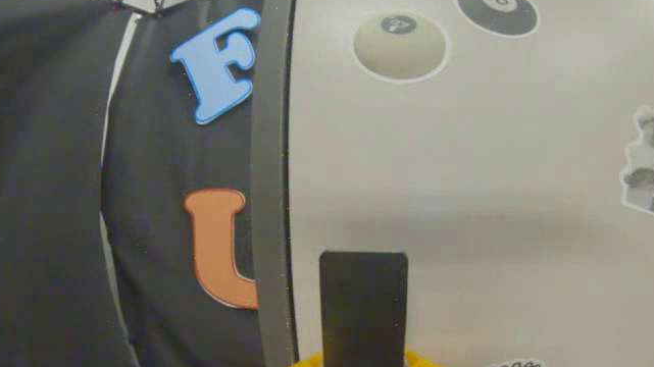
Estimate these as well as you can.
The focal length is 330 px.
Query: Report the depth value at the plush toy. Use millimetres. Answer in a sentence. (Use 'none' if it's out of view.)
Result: none
Query: Estimate how far from the lens the cream billiard ball is. Use millimetres. Answer in a sentence. (Use 'none' if it's out of view.)
Result: The distance between the lens and the cream billiard ball is 161 mm.
Query: Looking at this photo, would you say the point at (198, 150) is nearer to the camera than the point at (563, 273)?
Result: nope
